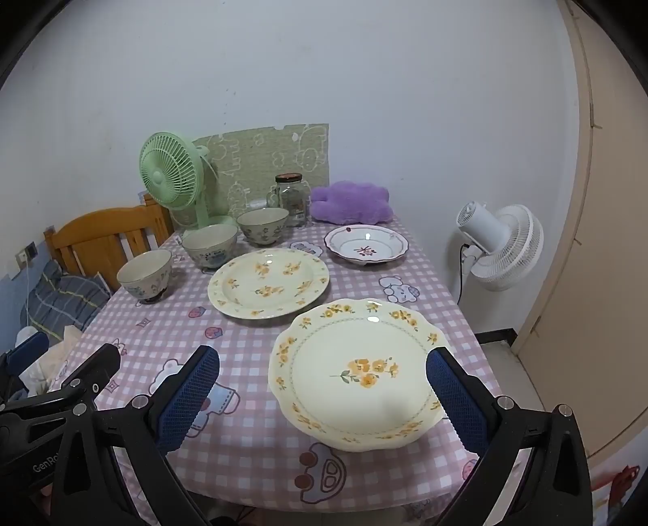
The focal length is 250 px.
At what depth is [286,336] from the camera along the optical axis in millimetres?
298

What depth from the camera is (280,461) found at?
7.64 inches

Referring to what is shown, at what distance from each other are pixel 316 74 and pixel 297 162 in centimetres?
28.0

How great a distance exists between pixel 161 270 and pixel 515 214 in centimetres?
89.5

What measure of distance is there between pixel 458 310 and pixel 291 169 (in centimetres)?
58.3

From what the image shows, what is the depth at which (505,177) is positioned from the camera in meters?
0.66

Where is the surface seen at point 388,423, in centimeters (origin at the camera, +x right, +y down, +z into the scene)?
(6.7, 14.8, 21.5)

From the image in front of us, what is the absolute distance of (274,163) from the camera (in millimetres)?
674

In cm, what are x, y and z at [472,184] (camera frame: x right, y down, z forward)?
(50.7, -31.3, 69.1)

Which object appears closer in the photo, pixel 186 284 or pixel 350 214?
pixel 186 284

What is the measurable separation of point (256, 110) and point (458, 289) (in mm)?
974

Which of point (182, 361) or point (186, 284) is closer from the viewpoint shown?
point (182, 361)

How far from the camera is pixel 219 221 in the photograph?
0.69m

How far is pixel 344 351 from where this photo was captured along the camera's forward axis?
0.31 metres

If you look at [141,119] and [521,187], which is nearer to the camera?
[141,119]

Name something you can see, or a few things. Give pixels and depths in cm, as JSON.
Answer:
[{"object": "scalloped cream floral plate", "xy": [357, 372], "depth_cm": 28.1}]

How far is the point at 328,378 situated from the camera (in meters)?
0.28

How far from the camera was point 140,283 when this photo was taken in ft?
1.15
